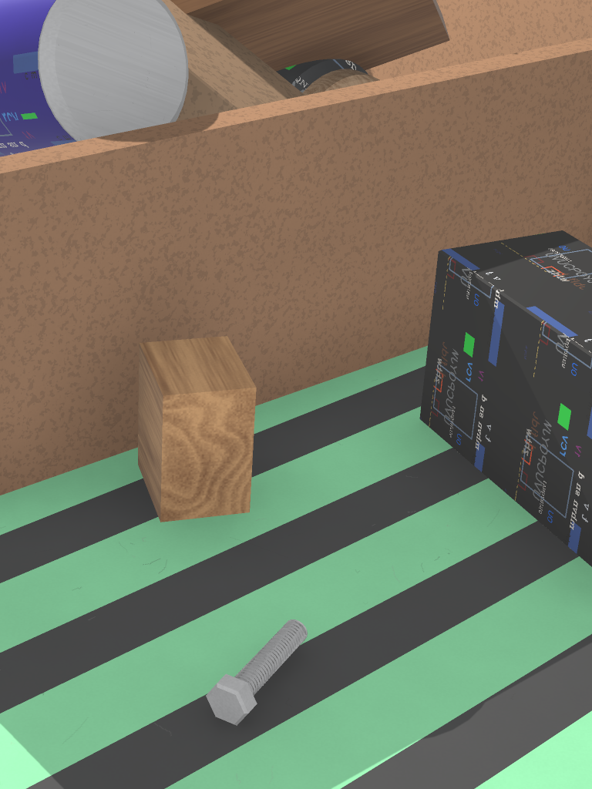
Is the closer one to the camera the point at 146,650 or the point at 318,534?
the point at 146,650

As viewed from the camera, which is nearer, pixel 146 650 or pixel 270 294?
pixel 146 650

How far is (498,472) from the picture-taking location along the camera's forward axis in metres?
0.57

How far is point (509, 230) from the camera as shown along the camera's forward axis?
2.222ft

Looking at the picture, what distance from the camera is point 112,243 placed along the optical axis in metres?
0.53

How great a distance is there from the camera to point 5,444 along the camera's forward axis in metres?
0.54

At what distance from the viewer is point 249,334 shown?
59.6 cm

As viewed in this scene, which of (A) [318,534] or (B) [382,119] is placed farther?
(B) [382,119]

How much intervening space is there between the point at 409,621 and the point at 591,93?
29.0cm

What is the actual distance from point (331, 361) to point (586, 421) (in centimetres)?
14.8

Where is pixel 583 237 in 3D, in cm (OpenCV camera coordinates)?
(13.4, -7.3, 71.7)

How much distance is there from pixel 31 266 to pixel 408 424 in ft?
0.56

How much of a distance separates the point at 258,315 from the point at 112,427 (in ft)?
0.24

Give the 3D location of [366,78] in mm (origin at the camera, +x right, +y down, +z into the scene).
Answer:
(35, -157, 761)

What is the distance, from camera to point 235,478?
53.7cm

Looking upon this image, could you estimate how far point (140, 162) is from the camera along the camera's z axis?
52.7cm

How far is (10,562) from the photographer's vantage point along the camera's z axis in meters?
0.51
